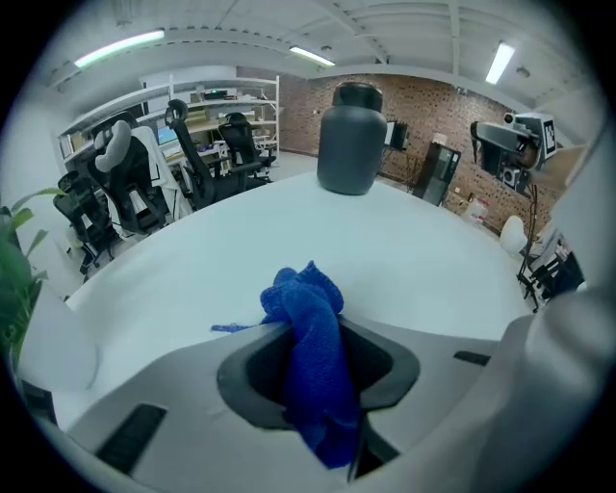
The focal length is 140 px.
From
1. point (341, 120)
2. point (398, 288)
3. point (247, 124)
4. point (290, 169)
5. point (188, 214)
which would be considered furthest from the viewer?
point (290, 169)

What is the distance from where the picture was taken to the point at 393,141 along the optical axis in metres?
2.01

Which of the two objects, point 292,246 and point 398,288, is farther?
point 292,246

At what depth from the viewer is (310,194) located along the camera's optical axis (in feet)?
0.96

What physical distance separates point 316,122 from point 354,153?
490.7 cm

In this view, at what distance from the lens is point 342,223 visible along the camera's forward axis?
224 mm

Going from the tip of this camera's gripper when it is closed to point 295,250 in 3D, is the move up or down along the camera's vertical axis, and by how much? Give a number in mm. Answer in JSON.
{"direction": "up", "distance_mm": 44}

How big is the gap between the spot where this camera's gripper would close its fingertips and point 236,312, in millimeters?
74

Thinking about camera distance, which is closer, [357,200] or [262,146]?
[357,200]

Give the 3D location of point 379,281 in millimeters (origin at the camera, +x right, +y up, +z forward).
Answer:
(77, -43, 149)

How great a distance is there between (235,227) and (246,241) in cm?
3.9

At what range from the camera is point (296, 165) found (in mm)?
3346

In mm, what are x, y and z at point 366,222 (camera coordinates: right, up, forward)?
(94, 34, 231)

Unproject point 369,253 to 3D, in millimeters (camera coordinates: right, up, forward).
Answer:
(77, -13, 180)

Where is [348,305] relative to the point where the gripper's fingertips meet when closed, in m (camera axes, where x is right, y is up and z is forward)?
(0.029, -0.006, 0.019)

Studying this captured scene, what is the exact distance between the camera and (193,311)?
0.11 meters

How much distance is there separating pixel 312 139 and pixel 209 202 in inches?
173.72

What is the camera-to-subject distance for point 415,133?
2.30 meters

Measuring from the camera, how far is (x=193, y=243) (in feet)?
0.56

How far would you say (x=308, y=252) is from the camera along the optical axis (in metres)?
0.17

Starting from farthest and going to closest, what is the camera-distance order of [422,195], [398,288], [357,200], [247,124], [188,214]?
[422,195] → [247,124] → [188,214] → [357,200] → [398,288]

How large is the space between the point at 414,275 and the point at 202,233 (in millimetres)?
294

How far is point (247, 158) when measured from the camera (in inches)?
63.57

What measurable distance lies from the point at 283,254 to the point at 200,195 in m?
1.15

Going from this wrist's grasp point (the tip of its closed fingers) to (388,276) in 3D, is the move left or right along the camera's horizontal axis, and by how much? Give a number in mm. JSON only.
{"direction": "right", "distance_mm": 83}

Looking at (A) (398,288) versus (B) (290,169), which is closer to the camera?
(A) (398,288)

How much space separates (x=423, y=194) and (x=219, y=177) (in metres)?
2.87
